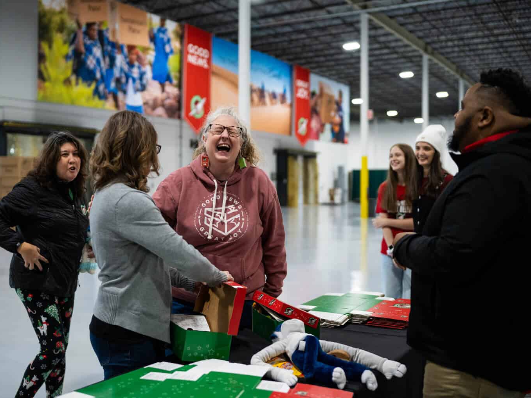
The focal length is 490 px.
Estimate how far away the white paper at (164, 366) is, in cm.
163.1
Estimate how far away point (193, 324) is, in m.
1.846
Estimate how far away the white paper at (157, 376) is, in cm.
153.7
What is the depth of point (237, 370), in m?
1.582
